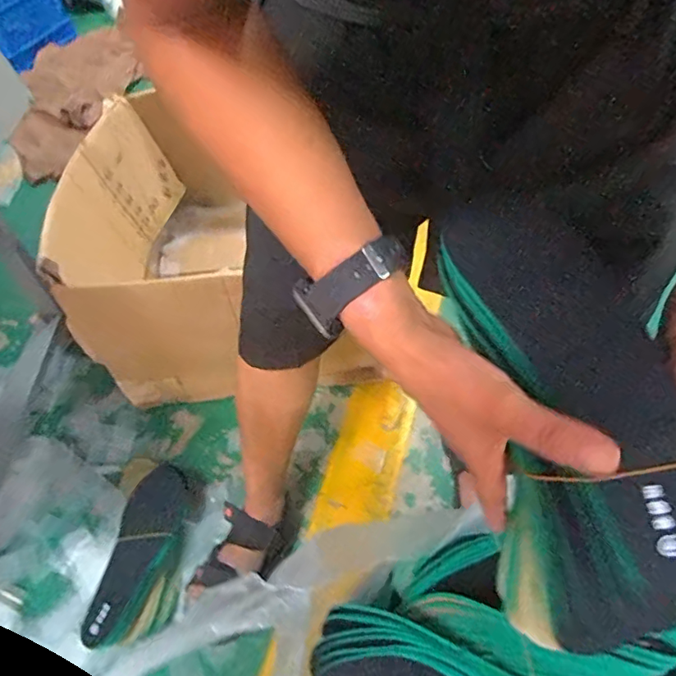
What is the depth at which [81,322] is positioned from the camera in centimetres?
81.3

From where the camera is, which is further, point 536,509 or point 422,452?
point 422,452

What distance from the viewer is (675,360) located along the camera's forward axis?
11.31 inches

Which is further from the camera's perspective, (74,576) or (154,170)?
(154,170)

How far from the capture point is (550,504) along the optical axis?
0.969 ft

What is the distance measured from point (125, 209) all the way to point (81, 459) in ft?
1.801

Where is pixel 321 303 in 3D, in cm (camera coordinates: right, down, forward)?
(-1.0, -2.0, 29.4)

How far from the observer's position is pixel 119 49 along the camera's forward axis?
1875mm

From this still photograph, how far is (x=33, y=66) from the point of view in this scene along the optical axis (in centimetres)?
187.1

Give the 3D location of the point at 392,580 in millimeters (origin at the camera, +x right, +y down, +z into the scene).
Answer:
(66, 292, 617)

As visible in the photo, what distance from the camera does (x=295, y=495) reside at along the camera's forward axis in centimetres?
87.3

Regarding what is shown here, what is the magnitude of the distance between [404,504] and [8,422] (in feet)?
2.340

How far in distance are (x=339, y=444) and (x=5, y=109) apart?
2.357 feet

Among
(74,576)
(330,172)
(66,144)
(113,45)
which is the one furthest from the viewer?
(113,45)

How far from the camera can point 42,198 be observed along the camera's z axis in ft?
4.924

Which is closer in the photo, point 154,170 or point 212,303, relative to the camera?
point 212,303

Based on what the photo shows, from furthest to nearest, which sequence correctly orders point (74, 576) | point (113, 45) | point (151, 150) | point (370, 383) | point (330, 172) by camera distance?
point (113, 45) > point (151, 150) > point (370, 383) > point (74, 576) > point (330, 172)

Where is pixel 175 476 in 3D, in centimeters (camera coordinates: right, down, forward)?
(-27.2, 23.1, 85.5)

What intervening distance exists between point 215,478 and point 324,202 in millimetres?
714

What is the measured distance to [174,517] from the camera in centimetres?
80.0

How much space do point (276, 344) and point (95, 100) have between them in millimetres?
1468

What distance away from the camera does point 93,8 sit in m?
2.142

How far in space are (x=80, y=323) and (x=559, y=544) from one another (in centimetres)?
75.9
